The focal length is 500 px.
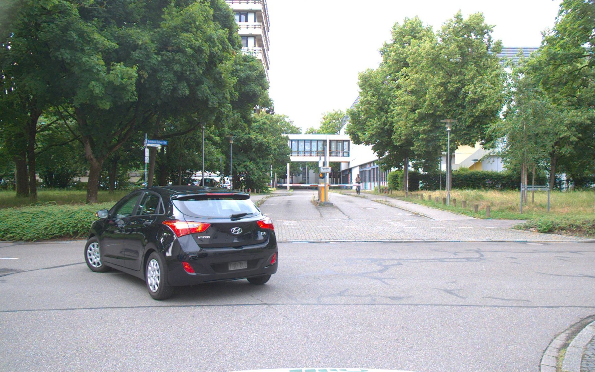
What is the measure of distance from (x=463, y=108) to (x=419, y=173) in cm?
1373

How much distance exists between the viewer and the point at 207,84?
67.2ft

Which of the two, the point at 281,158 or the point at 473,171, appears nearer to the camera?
the point at 473,171

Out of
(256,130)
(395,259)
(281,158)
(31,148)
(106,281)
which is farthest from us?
(281,158)

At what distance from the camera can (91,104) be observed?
59.0 feet

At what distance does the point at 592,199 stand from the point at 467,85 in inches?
423

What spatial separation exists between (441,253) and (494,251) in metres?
1.36

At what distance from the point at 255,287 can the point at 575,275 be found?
18.5 ft

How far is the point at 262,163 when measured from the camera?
48869 millimetres

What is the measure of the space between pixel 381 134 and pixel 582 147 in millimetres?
13718

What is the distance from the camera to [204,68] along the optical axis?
2022 centimetres

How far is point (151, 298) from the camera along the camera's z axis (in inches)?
266

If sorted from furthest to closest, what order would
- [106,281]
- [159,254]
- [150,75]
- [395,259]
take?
[150,75]
[395,259]
[106,281]
[159,254]

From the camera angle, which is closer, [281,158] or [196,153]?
[196,153]

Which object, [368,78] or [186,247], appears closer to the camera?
[186,247]

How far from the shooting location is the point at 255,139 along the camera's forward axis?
46.9 metres

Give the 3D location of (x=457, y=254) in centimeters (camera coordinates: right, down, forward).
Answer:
(341, 151, 1102)

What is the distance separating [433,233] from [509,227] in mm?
3702

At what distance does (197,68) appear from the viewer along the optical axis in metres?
19.5

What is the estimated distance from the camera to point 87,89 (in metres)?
17.6

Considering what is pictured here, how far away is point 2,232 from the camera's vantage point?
13.8 m

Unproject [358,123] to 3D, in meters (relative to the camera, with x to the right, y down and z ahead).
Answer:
(4.74, -4.79, 42.20)

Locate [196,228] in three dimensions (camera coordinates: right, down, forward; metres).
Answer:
(-1.35, 0.55, 6.35)
